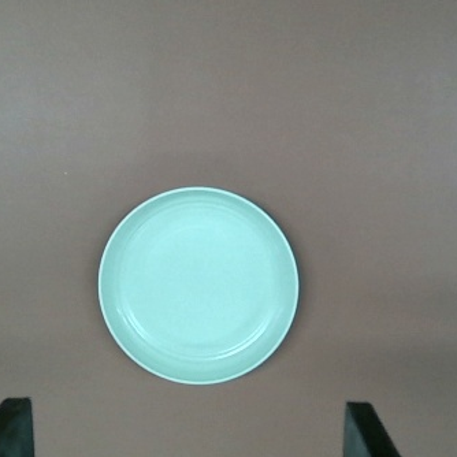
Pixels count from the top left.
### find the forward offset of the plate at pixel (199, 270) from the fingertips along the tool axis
Around 37.7 centimeters

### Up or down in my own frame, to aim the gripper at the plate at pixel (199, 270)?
Down

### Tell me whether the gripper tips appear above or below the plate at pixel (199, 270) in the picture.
Below

